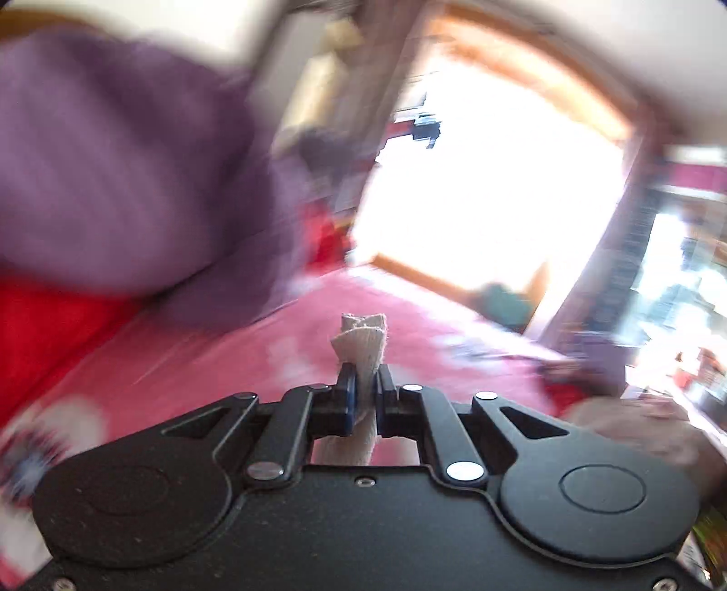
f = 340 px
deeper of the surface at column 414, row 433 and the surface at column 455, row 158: the surface at column 455, row 158
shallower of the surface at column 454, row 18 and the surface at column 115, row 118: the surface at column 115, row 118
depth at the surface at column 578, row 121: 2.68 m
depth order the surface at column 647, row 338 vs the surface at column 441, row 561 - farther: the surface at column 647, row 338
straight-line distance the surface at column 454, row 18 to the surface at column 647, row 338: 2.43 m
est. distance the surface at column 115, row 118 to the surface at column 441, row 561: 0.57 m
